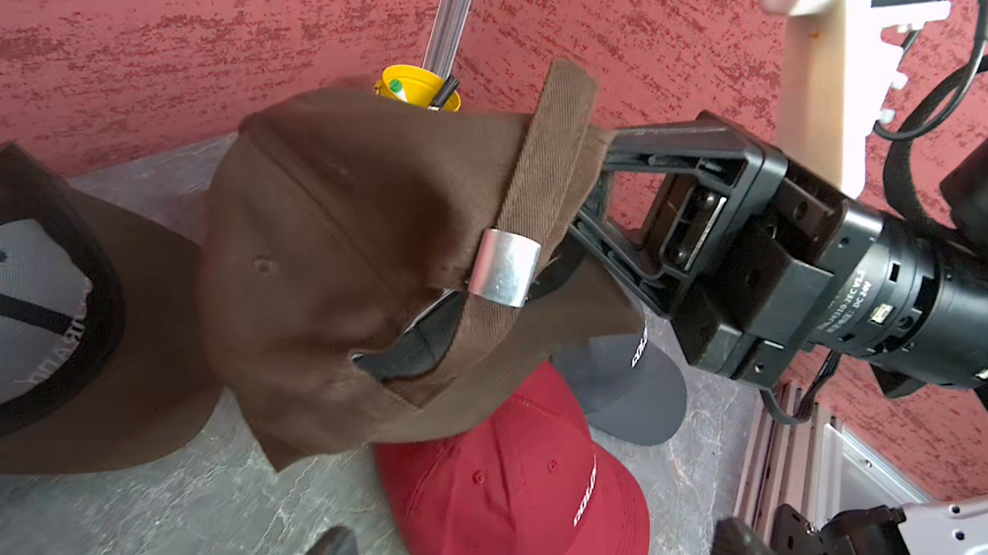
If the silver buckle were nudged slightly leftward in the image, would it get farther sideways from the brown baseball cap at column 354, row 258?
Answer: no
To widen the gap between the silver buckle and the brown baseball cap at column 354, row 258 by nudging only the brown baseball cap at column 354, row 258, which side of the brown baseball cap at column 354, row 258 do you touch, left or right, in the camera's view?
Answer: right
